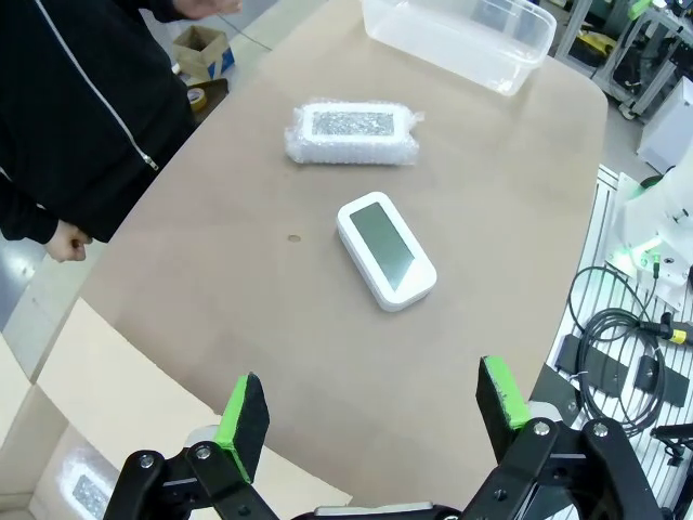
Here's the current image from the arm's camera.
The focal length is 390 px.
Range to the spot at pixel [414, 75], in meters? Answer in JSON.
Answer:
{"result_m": 0.601}
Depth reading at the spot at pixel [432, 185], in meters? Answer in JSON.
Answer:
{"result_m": 0.526}
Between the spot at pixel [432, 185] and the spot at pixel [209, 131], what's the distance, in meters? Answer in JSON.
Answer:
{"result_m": 0.350}
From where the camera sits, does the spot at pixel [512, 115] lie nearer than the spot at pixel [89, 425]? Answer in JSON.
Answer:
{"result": false}
